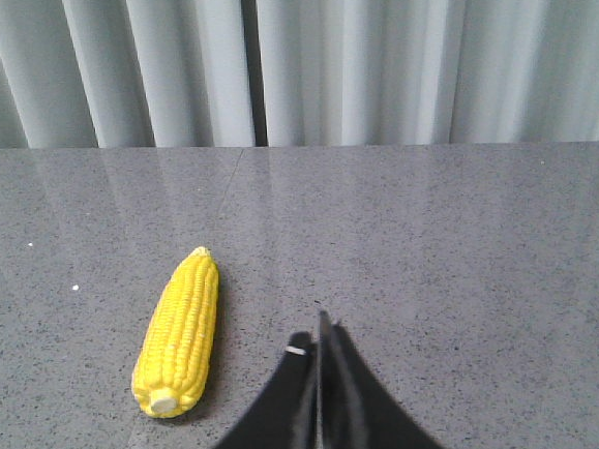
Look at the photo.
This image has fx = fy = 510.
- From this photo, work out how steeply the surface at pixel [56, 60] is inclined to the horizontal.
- Around 88°.
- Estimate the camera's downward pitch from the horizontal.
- Around 31°.
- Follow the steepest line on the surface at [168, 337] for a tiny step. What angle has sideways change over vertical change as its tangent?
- Around 83°.
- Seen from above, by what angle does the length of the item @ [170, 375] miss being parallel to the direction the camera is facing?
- Around 2°.
